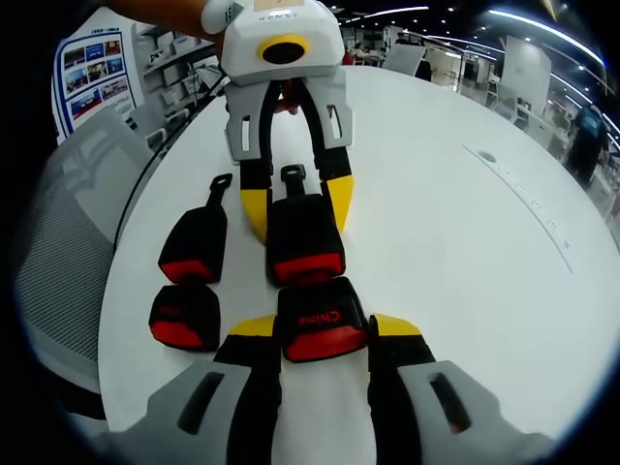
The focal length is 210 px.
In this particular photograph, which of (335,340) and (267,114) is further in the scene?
(267,114)

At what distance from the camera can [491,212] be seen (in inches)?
7.33

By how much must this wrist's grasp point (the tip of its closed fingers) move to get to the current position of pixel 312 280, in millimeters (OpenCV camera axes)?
(-6, -28, 8)

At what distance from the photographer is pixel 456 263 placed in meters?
0.150

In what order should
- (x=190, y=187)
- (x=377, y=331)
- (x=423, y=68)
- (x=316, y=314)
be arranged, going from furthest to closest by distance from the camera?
1. (x=423, y=68)
2. (x=190, y=187)
3. (x=316, y=314)
4. (x=377, y=331)

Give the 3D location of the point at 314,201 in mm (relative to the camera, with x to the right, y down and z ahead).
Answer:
(-1, -22, 165)

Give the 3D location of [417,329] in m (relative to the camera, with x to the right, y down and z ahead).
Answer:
(0.050, 0.050, 0.083)

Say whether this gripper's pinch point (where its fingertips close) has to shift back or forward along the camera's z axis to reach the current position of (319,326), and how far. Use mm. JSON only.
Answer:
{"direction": "back", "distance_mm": 20}

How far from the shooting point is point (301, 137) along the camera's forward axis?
320 mm

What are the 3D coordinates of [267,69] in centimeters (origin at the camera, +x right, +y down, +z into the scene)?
(-3.0, -9.9, 9.6)

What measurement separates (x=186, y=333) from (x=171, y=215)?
174 millimetres

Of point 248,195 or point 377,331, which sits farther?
point 248,195

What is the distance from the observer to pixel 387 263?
15.7cm

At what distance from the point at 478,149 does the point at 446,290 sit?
0.348 meters

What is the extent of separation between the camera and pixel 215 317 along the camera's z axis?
12.2cm

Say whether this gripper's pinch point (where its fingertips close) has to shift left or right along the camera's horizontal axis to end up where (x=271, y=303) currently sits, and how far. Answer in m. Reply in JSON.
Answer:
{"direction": "left", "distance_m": 0.036}

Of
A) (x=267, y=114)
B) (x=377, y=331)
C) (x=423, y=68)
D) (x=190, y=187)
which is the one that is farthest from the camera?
(x=423, y=68)

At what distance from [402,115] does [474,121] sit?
0.293 meters

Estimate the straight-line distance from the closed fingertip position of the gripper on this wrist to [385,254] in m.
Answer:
0.077

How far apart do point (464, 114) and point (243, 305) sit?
749 mm

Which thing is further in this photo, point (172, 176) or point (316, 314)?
point (172, 176)

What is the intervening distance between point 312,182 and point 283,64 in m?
0.145

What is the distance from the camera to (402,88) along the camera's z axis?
0.616 metres

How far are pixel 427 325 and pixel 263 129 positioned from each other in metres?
0.187

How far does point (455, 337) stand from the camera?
0.109 metres

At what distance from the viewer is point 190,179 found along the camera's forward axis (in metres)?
0.264

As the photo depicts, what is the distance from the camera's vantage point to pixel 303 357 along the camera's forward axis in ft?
0.330
